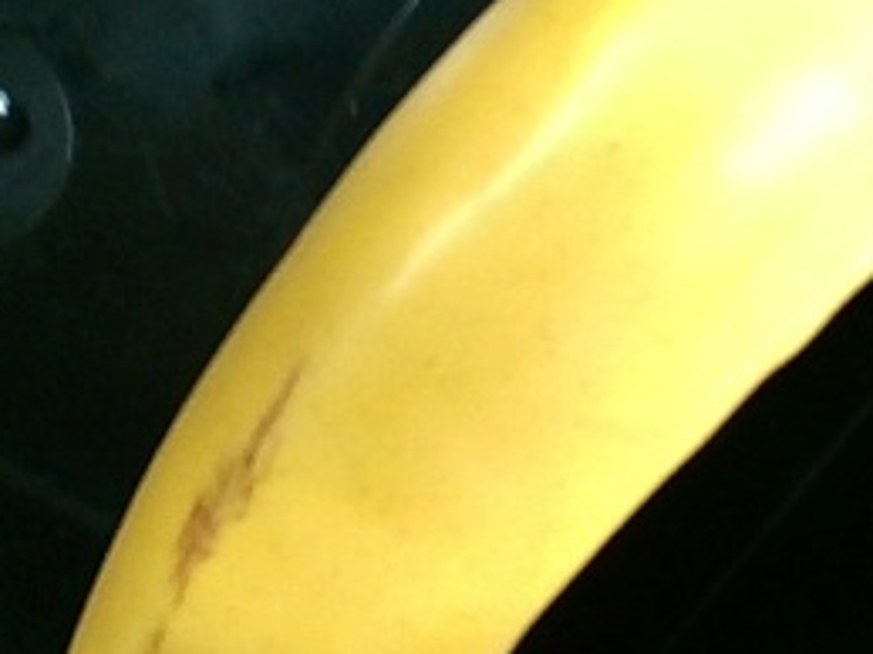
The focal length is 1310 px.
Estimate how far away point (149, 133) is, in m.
0.216
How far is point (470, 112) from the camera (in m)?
0.102
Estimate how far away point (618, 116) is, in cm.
9.7
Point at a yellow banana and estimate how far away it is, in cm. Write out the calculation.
Pixel: (571, 318)
Opposite edges: (371, 138), (744, 404)
Size in pixels = √((744 - 371)² + (404 - 138)²) = 458 px
Physical size ≈ 3.7 cm
Distance from the camera = focal length · physical size / size in pixels = 1310 · 3.7 / 458 = 10.6 cm
